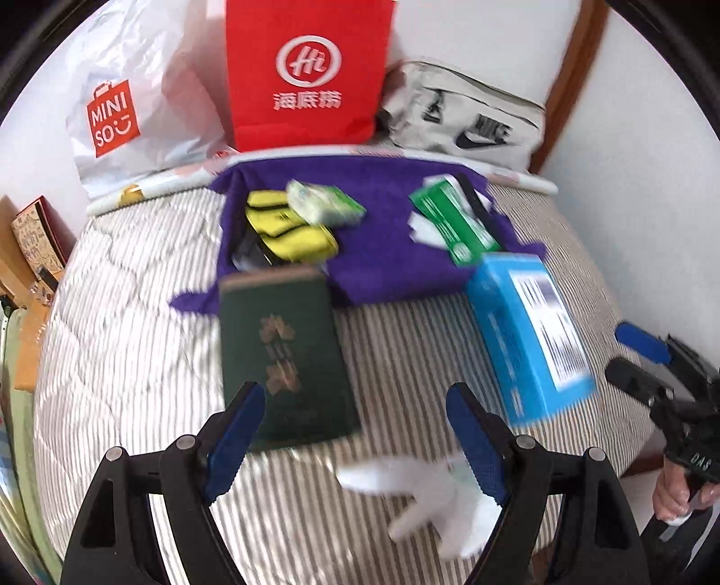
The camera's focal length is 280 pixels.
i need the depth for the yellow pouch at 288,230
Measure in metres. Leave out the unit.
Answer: 0.241
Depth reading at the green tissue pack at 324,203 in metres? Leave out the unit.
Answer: 0.250
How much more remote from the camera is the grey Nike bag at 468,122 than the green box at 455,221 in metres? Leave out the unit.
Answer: 0.058
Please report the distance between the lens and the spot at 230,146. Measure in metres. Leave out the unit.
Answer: 0.358
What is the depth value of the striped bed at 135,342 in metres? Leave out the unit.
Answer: 0.206
